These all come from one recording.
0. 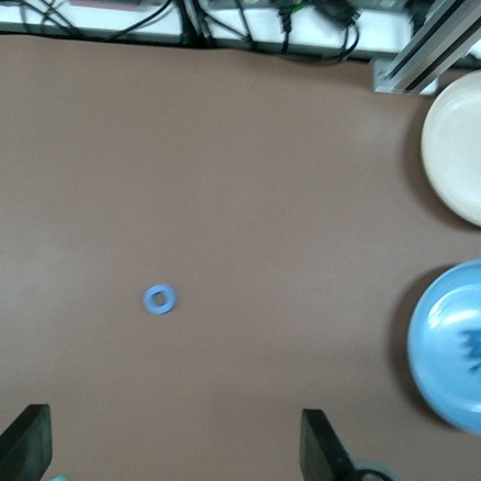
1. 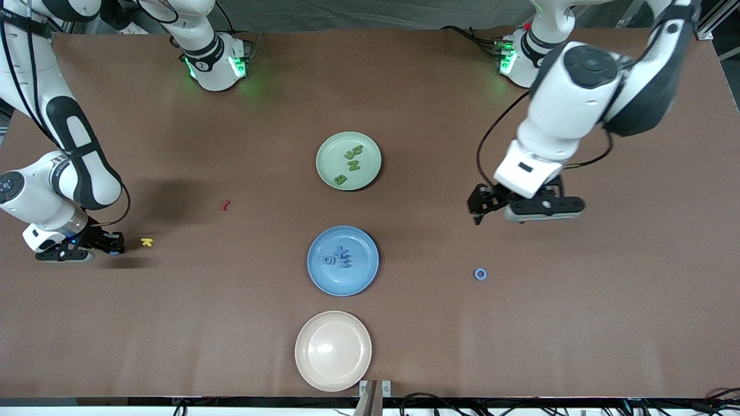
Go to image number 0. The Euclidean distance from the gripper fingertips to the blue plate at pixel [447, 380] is 0.45 meters.
